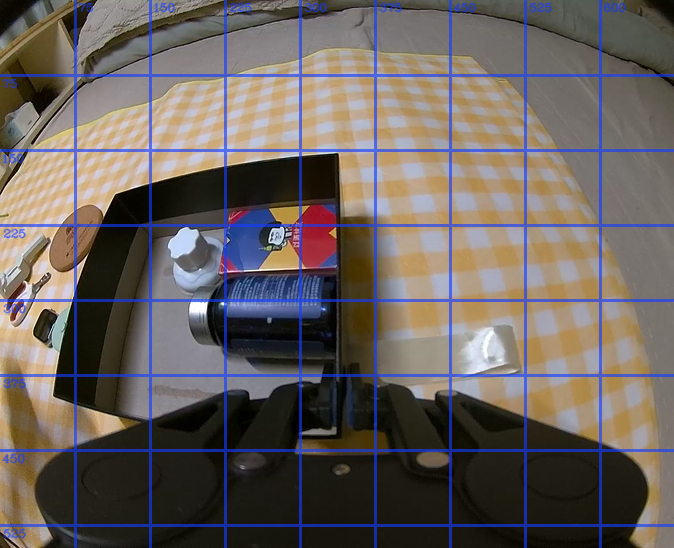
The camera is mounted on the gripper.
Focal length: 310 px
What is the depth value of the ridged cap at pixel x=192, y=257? 9 in
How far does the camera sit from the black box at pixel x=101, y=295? 8 in
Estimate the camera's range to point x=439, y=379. 8 in
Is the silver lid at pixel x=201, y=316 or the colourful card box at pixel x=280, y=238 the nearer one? the silver lid
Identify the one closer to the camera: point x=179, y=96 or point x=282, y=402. point x=282, y=402
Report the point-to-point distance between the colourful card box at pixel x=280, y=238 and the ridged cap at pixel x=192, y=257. 3 in
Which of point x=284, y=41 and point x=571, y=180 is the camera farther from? point x=284, y=41
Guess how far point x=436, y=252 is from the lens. 9 in
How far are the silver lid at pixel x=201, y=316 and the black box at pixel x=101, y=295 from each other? 4 in
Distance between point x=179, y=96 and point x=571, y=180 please 22 in
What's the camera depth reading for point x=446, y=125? 12 in
